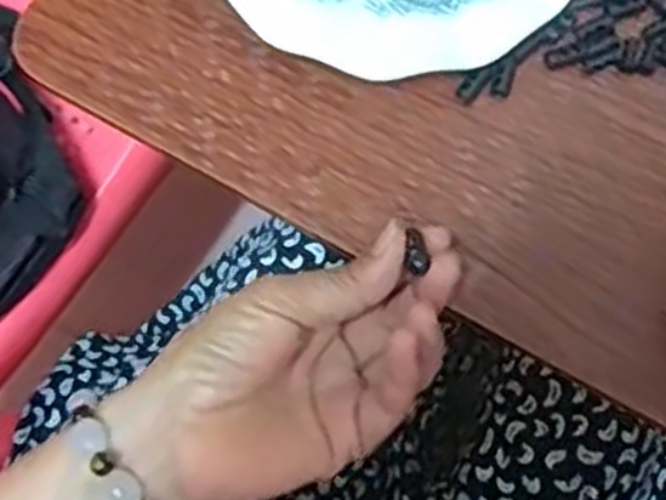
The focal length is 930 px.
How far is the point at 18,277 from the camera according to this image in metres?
0.61

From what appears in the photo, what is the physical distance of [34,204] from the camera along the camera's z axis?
2.046 feet

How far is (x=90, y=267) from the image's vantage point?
65.9 centimetres

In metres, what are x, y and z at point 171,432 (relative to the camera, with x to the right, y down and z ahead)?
(-0.054, 0.061, 0.335)

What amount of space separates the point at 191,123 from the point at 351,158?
74mm

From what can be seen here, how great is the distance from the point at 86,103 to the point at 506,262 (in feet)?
0.66

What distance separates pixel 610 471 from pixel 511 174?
6.46 inches

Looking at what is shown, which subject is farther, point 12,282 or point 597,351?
point 12,282

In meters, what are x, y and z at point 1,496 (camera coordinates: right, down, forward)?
(-0.114, 0.084, 0.345)

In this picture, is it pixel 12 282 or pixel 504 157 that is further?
pixel 12 282

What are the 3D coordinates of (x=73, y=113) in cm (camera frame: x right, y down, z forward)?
(-17.9, -9.7, 65.6)

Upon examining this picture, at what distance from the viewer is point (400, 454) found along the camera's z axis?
55.2 centimetres

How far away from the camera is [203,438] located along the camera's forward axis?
33.3 centimetres

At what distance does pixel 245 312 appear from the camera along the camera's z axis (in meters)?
0.34

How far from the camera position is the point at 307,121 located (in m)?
0.42

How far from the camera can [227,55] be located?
16.77 inches

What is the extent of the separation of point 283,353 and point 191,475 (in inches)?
2.04

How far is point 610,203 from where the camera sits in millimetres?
408

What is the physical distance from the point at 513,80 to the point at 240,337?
0.579 ft

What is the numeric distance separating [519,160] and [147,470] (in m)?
0.20
